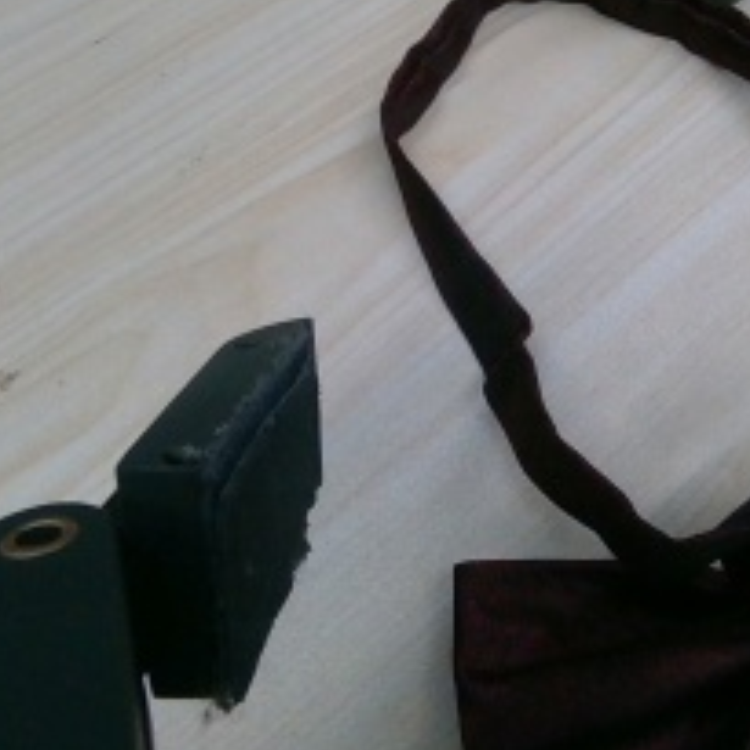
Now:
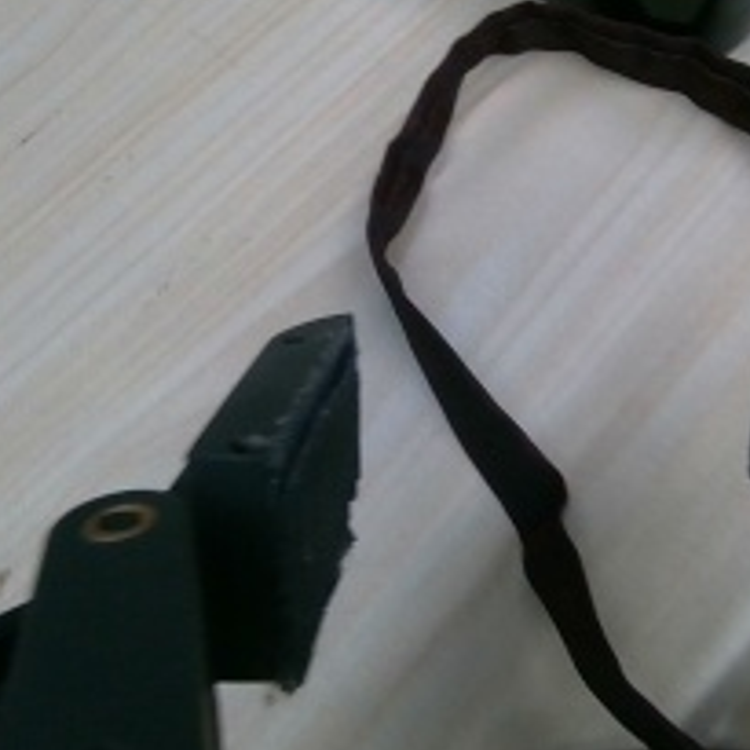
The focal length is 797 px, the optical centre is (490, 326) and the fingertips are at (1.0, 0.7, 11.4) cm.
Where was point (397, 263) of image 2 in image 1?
[407, 149]
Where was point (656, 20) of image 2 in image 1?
out of view
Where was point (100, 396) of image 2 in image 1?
[127, 239]
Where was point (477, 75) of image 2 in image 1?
[497, 15]
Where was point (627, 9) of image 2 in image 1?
out of view
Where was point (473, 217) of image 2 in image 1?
[479, 122]
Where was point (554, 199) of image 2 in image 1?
[552, 112]
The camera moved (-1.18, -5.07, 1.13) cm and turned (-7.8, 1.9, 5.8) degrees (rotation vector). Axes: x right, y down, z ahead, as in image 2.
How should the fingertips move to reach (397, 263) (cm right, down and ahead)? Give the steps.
Same point in image 1: (407, 149)
Lens distortion: small
With the camera's turn undone = (407, 149) rotated by (7.8, -1.9, -5.8) degrees = (352, 41)
Parallax in y = 41 - 263 = -222 px
Pixels from centre = 41 - 326 = -285 px
Depth = (focal length * move down - pixels from centre * move ahead) / parallax = (797 * (-5.07) - (-285) * 1.13) / (-222) = (-4040.79 - (-322.05)) / (-222) = -3718.74 / (-222) = 16.8 cm
Right of the camera = (x - centre x) * depth / focal length = (397 - 490) * 16.8 / 797 = -2.0 cm
Down from the camera = (y - centre y) * depth / focal length = (263 - 326) * 16.8 / 797 = -1.3 cm
From the fingertips = (right, down, depth) - fingertips = (-2.0, -1.3, 16.8) - (1.0, 0.7, 11.4) = (-3.0, -2.0, 5.4) cm
Between the fingers? no
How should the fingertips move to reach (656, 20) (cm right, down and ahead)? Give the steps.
Same point in image 1: out of view, so can't triangulate
Depth ≈ 17.1 cm
Right of the camera = (x - centre x) * depth / focal length = (656 - 490) * 17.1 / 797 = 3.6 cm
Down from the camera = (y - centre y) * depth / focal length = (20 - 326) * 17.1 / 797 = -6.6 cm
From the fingertips = (right, down, depth) - fingertips = (3.6, -6.6, 17.1) - (1.0, 0.7, 11.4) = (2.6, -7.3, 5.7) cm
Between the fingers? no
